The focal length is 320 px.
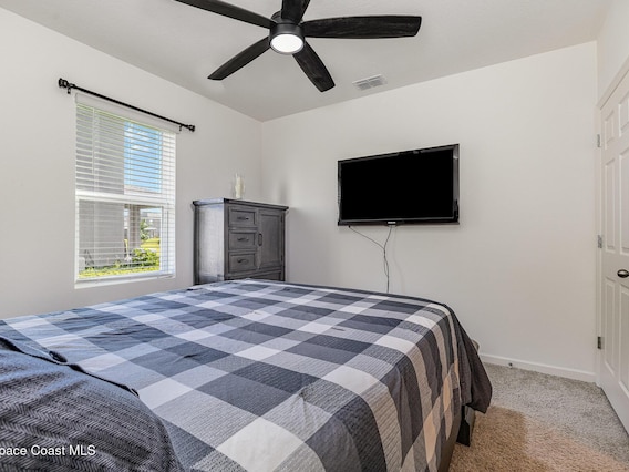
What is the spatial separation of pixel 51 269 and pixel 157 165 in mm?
1338

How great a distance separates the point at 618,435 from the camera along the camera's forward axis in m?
1.94

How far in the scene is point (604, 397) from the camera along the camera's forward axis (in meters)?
2.40

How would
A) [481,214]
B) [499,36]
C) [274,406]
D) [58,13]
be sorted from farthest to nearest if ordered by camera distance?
[481,214], [499,36], [58,13], [274,406]

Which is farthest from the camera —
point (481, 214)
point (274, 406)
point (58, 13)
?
point (481, 214)

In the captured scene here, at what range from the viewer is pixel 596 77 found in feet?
8.85

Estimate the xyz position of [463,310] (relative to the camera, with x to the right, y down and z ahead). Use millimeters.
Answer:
(1403, 710, 3141)

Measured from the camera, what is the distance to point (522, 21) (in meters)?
2.44

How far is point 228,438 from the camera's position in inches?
24.2

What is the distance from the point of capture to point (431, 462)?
1.07 meters

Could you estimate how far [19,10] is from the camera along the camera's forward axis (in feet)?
7.13

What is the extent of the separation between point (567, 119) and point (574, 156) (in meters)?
0.32

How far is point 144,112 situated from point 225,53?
94cm

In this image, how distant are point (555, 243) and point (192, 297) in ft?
9.52

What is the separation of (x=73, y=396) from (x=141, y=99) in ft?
10.7

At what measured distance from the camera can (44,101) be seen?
2.33m

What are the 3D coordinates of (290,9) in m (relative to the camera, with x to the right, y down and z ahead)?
(-0.14, -1.25, 1.78)

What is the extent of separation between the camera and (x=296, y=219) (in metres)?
4.19

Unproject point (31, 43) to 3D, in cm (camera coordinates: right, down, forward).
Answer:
(-208, -141, 227)

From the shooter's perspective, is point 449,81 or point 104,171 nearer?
point 104,171

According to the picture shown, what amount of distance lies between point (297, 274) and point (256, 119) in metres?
2.16

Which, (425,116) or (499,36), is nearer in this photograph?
(499,36)

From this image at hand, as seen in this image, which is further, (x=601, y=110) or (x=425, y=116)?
(x=425, y=116)
